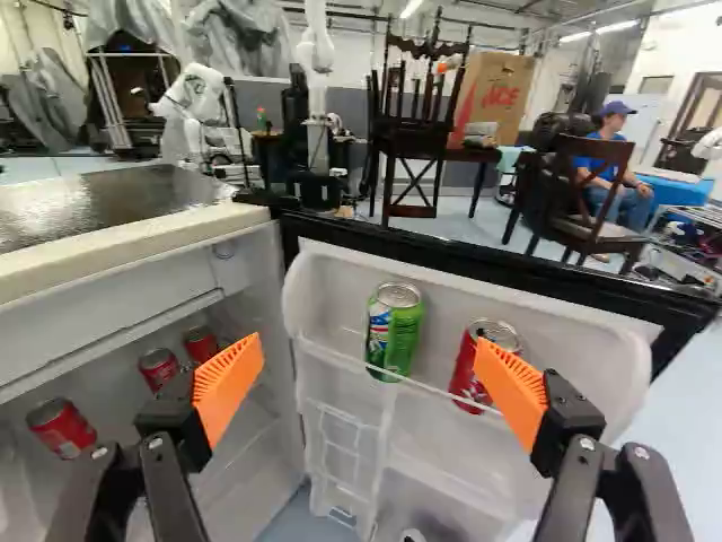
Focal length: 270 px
> Work out whether point (642, 223) or point (267, 202) is the more distant one.
It would be point (642, 223).
> How far would I have to move to get from point (95, 35) to point (285, 202) in a straight line in feet?
Around 16.7 ft.
> Find the depth of point (285, 202). (Unit: feet)
I'd say 1.2 ft.
> Point (230, 46) is how far from the camera in feet?
It's roughly 9.1 ft from the lens.
> In this picture, how far from the camera is point (95, 35) in feet?
9.9 ft, roughly.
> What's the distance from my viewpoint to point (493, 281) in feet?
About 0.8 ft from the camera.
